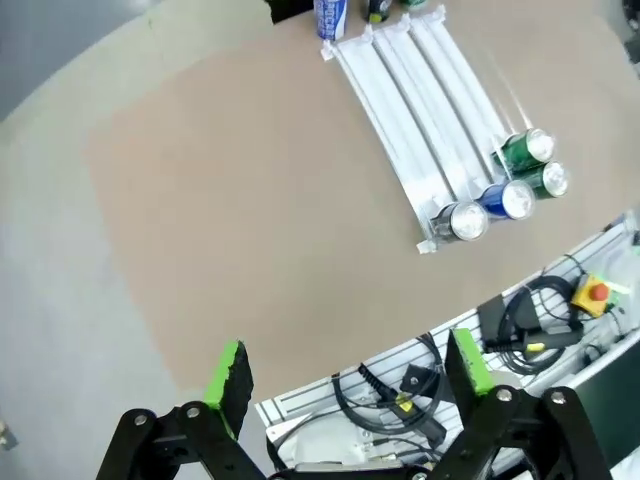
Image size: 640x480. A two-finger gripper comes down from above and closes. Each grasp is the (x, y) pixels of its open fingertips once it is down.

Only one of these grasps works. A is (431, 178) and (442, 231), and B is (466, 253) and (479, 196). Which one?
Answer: B

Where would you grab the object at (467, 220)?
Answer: [[459, 254], [460, 188]]

